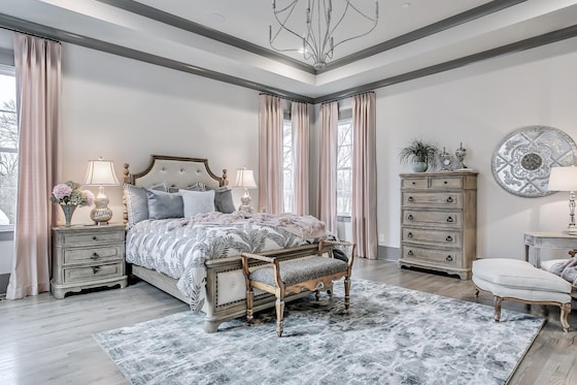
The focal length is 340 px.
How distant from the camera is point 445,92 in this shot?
16.9 feet

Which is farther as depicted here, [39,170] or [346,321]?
[39,170]

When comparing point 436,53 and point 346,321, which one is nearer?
point 346,321

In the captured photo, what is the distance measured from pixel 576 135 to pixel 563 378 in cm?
307

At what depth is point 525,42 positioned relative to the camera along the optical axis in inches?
171

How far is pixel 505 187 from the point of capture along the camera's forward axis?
457 centimetres

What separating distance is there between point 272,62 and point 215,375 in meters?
4.57

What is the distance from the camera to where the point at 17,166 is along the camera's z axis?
12.3ft

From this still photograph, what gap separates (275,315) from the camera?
3199mm

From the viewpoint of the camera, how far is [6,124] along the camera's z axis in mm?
3780

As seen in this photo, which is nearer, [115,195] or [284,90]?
[115,195]

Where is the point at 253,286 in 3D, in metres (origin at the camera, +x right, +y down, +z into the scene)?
(-0.30, 0.81, 3.00)

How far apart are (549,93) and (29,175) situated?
612 cm

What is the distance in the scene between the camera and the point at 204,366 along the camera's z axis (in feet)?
7.35

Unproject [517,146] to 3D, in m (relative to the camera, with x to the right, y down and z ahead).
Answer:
(2.92, -0.59, 4.47)

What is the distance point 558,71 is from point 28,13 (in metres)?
6.03

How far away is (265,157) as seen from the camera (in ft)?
20.1

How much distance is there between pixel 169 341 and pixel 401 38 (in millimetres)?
4703

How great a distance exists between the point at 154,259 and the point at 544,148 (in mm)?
4710

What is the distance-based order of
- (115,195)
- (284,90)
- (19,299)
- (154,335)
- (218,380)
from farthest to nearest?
(284,90) > (115,195) > (19,299) > (154,335) > (218,380)

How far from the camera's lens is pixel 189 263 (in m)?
2.84

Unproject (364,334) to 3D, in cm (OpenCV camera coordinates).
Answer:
(60, 112, 277)

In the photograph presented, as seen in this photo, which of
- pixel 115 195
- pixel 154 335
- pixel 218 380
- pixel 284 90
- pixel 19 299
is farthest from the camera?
pixel 284 90
